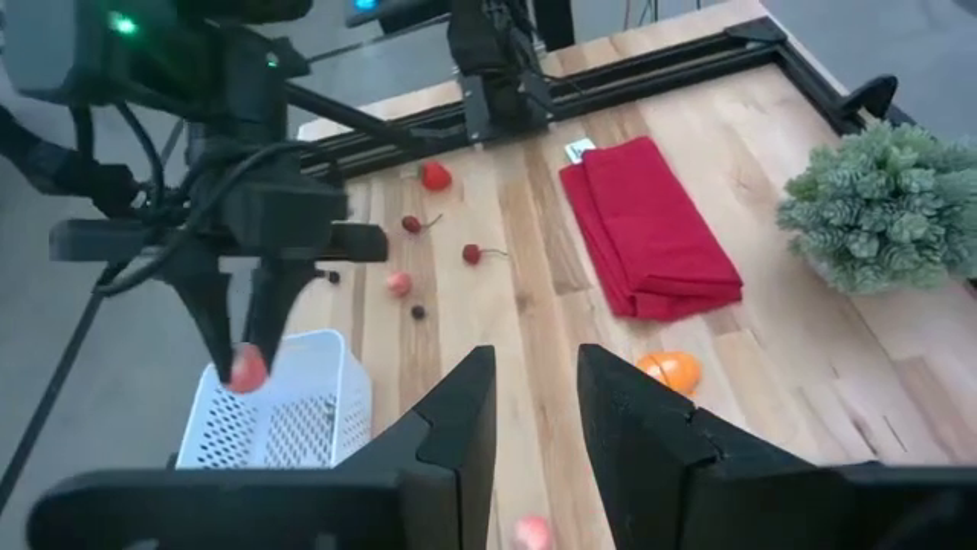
Of the pair the bushy green plant and the folded red cloth, the one farther out is the folded red cloth.
From the image, the width of the folded red cloth is estimated at 12.9 centimeters.
When the orange fruit and the white tupperware are compared by distance to the camera, the closer is the orange fruit.
The white tupperware seen at (283, 420) and the folded red cloth seen at (649, 228) are 44.7 centimeters apart.
